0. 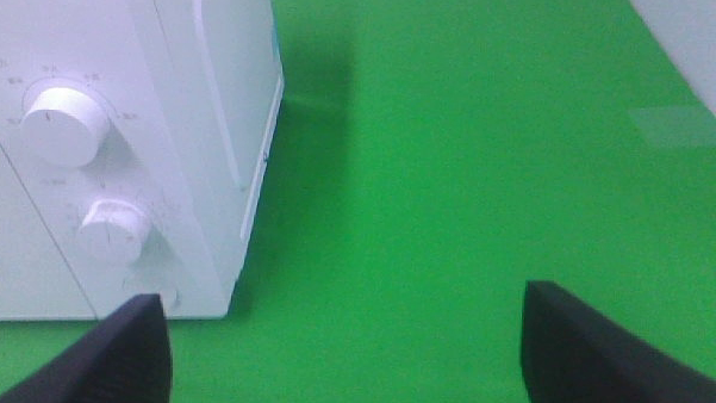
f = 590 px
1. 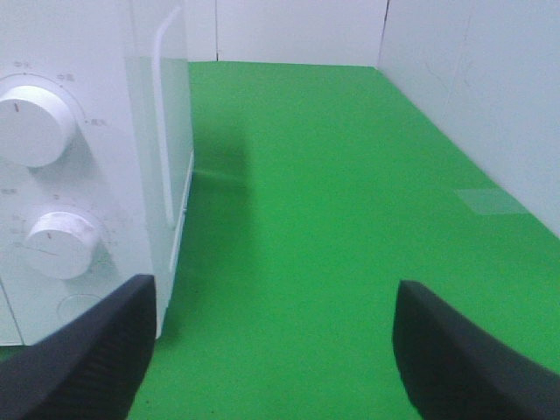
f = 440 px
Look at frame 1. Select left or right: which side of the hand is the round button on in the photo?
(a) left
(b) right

(a) left

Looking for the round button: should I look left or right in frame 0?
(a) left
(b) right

(a) left

